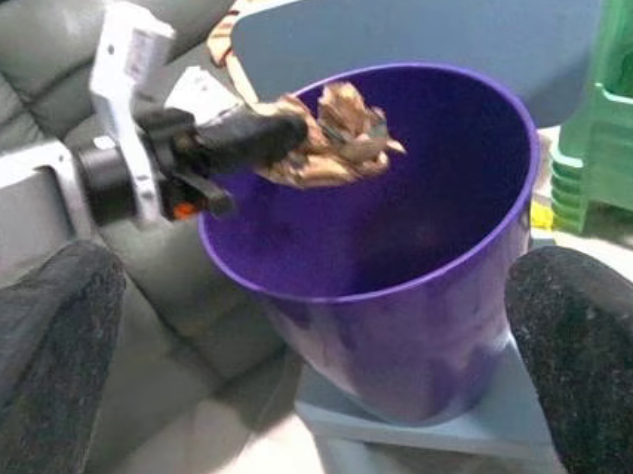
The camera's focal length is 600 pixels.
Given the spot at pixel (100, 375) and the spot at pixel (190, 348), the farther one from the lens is the spot at pixel (190, 348).
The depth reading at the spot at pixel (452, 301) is 17.1 inches.
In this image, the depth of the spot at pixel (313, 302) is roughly 16.3 inches.
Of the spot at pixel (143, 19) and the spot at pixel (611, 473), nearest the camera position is the spot at pixel (611, 473).
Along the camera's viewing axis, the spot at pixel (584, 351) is 3.2 inches out.
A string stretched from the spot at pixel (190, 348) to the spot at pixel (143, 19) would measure 26.9 inches.
